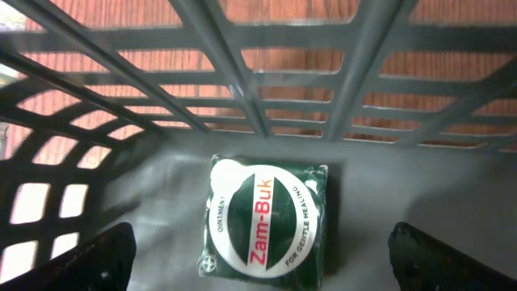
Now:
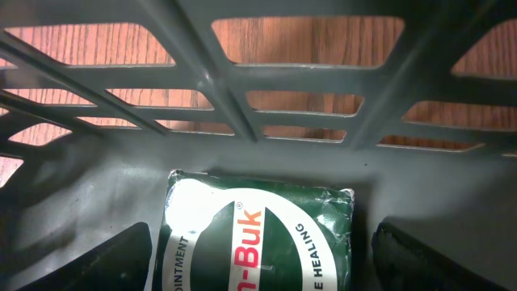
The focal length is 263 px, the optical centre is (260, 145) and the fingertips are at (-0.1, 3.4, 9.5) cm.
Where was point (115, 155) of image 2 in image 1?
[169, 147]
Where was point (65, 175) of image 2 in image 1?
[133, 160]
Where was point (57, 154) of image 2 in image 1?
[130, 146]
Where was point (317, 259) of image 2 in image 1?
[305, 208]
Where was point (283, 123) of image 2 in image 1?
[284, 125]
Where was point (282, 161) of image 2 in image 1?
[284, 149]
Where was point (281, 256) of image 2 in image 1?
[283, 206]
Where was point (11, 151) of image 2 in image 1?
[107, 143]
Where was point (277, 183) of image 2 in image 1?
[281, 162]
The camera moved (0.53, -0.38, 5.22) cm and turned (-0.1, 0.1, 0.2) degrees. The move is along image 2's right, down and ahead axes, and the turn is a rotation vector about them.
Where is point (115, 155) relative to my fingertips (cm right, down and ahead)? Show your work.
Match in image 1: (169, 147)
Lens distortion: small
Corrected for the turn = (169, 147) rotated by (0.1, -0.1, -0.2) degrees = (168, 147)
Shift in x = 168 - 115 = 53 px
Pixels from centre = 168 - 260 = -92 px
Depth = (focal length * move right - pixels from centre * move ahead) / shift = (263 * 0.53 - (-92) * 5.22) / 53 = (139.39 - (-480.24)) / 53 = 619.63 / 53 = 11.7 cm
Right of the camera = (x - centre x) * depth / focal length = (115 - 260) * 11.7 / 263 = -6.5 cm
Down from the camera = (y - centre y) * depth / focal length = (155 - 145) * 11.7 / 263 = 0.4 cm
From the fingertips = (right, down, depth) - fingertips = (-6.5, 0.4, 11.7) - (-0.1, 3.4, 9.5) = (-6.4, -3.0, 2.2) cm
Would the fingertips close on that exact spot? no
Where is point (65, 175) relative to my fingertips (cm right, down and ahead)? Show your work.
Match in image 1: (133, 160)
Lens distortion: small
Corrected for the turn = (133, 160) rotated by (0.1, -0.1, -0.2) degrees = (132, 160)
Shift in x = 132 - 65 = 67 px
Pixels from centre = 132 - 260 = -128 px
Depth = (focal length * move right - pixels from centre * move ahead) / shift = (263 * 0.53 - (-128) * 5.22) / 67 = (139.39 - (-668.16)) / 67 = 807.55 / 67 = 12.1 cm
Right of the camera = (x - centre x) * depth / focal length = (65 - 260) * 12.1 / 263 = -9.0 cm
Down from the camera = (y - centre y) * depth / focal length = (175 - 145) * 12.1 / 263 = 1.4 cm
From the fingertips = (right, down, depth) - fingertips = (-9.0, 1.4, 12.1) - (-0.1, 3.4, 9.5) = (-8.9, -2.0, 2.6) cm
Would the fingertips close on that exact spot? no
